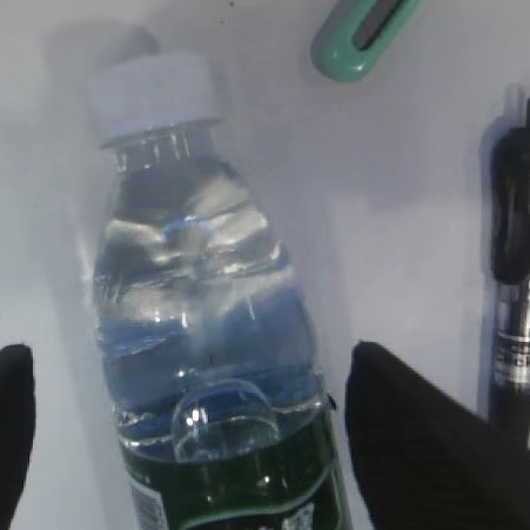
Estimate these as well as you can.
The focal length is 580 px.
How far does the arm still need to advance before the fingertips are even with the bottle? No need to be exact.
approx. 2 cm
